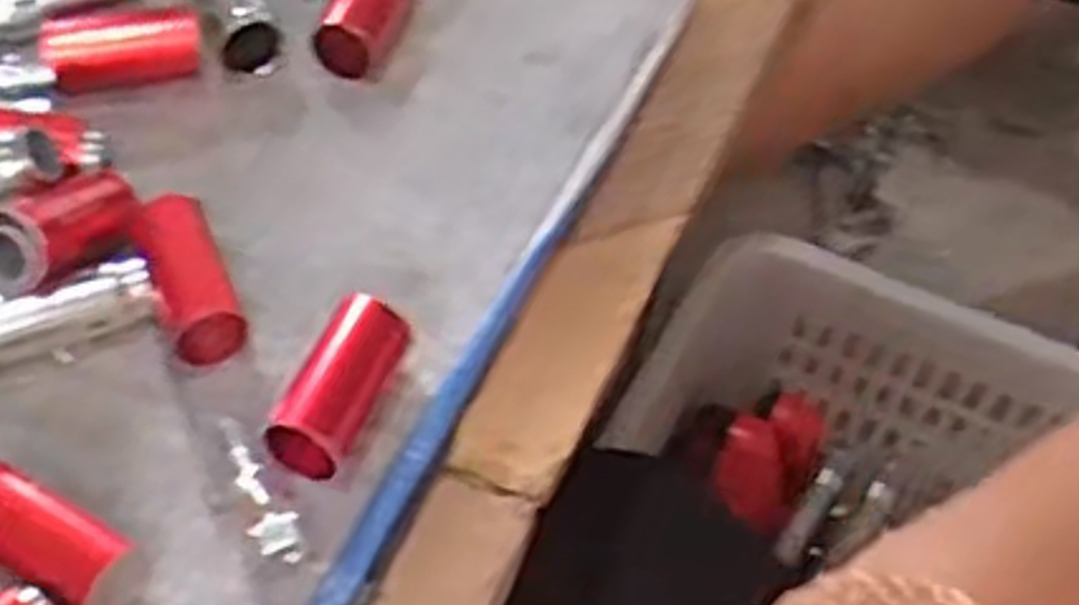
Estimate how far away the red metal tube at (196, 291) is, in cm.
52.5
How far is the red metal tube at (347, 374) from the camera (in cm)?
49.6
